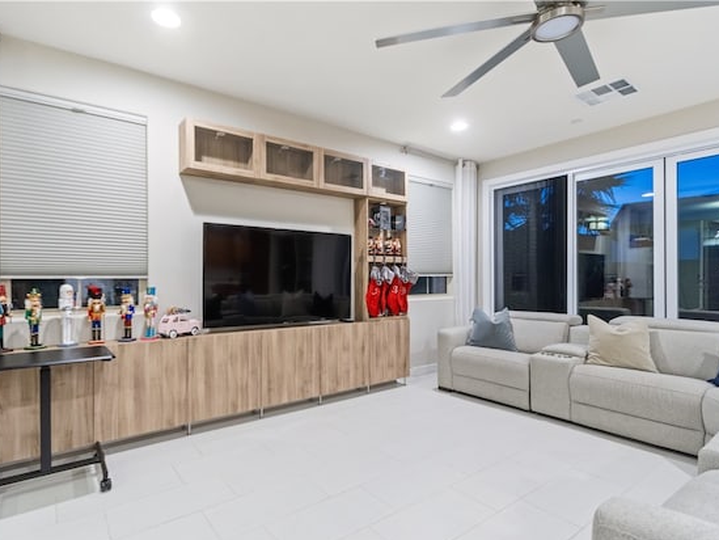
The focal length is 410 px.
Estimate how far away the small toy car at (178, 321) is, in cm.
322.9
